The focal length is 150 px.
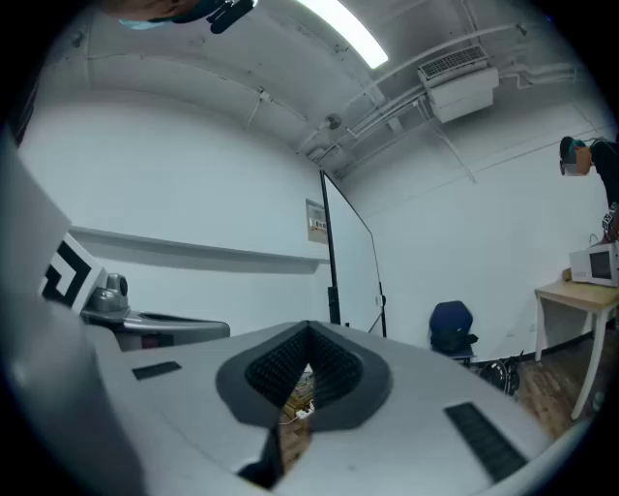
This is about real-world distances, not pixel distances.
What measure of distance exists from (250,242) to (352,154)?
7.207 feet

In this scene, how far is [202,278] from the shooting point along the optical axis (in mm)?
890

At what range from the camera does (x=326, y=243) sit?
1.844 m

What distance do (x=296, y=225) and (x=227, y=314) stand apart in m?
1.049

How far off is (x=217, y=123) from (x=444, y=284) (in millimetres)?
3026

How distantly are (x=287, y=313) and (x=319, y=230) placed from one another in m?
1.042

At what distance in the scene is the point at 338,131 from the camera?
1.697m

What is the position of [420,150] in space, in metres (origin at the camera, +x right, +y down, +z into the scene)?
(1.534, -1.359, 1.545)

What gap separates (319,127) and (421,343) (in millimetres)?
2950

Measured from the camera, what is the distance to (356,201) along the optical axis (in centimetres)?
229.8

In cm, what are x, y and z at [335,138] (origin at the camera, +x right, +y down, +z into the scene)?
(34.5, -157.0, 180.0)

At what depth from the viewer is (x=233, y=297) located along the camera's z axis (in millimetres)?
1016

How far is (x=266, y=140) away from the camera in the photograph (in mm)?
1539

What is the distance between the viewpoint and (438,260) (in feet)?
4.453

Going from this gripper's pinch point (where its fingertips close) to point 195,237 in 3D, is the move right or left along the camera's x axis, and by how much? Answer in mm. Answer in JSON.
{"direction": "left", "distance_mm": 775}

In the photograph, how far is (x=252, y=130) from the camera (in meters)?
1.427

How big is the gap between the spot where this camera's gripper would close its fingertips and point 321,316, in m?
1.636

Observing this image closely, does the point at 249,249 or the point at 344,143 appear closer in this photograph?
the point at 249,249

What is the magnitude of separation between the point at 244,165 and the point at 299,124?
3.248ft

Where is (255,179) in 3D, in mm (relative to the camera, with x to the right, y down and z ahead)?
(-543, -663, 1307)

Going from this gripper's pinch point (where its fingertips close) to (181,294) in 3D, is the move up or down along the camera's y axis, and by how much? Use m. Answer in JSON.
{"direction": "down", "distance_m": 0.258}

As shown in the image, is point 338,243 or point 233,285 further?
point 233,285

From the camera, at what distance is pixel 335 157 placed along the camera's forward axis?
83.09 inches

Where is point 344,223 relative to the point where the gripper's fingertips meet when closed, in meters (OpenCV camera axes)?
(0.191, -0.184, 0.672)

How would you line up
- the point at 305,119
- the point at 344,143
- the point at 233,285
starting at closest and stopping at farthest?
1. the point at 233,285
2. the point at 305,119
3. the point at 344,143

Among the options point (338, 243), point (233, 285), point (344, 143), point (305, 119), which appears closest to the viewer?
point (338, 243)

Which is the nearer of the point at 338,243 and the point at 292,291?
the point at 338,243
